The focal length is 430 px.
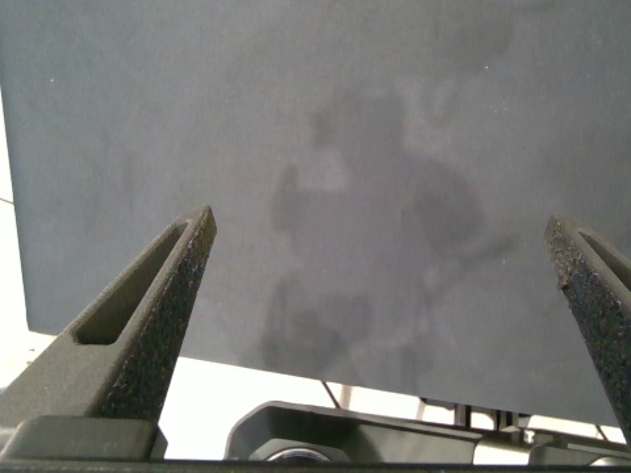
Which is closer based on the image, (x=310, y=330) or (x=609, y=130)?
(x=609, y=130)

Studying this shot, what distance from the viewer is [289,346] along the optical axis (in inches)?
13.44

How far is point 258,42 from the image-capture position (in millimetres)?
276

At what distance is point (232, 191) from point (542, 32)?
22.7 centimetres

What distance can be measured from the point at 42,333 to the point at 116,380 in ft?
1.157

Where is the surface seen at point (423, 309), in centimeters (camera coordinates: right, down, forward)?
(8.2, 5.5, 31.8)

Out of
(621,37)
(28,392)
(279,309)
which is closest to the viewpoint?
(28,392)

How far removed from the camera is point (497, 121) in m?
0.272

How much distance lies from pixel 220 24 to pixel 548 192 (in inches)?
9.62

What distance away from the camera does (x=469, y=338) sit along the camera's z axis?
32.1 centimetres

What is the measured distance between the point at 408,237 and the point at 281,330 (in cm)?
12.3

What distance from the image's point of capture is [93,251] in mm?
335

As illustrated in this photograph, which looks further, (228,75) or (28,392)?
(228,75)

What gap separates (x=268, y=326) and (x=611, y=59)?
299 millimetres

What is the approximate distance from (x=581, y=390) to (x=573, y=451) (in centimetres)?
12.4

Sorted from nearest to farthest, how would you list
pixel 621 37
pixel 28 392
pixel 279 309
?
1. pixel 28 392
2. pixel 621 37
3. pixel 279 309

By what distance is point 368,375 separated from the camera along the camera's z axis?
0.340m

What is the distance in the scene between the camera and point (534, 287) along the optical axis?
0.302 meters

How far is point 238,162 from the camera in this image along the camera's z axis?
0.989 feet

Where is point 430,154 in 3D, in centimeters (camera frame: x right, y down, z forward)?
(7.8, -5.5, 28.3)

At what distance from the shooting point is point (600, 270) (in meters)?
0.094

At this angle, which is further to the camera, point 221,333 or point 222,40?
point 221,333

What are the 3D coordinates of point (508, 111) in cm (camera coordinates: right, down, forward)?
(12.6, -8.2, 26.9)
